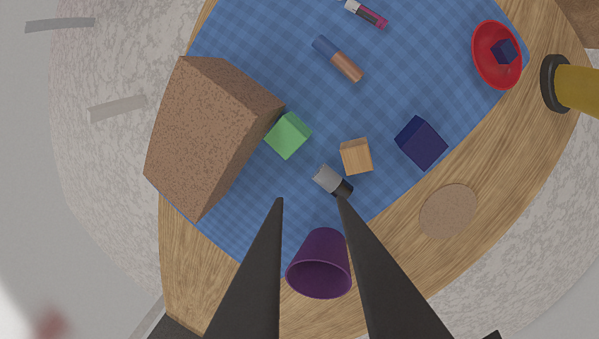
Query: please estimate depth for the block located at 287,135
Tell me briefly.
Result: Roughly 23 centimeters from the viewpoint.
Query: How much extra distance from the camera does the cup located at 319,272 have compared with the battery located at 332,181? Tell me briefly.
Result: 5 centimeters.
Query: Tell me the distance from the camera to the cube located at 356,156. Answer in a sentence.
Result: It's about 23 centimeters away.
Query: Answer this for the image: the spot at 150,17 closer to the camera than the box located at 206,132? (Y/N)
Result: N
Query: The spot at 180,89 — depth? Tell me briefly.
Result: 19 centimeters, roughly.
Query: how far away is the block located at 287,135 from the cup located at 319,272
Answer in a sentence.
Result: That's roughly 22 centimeters.
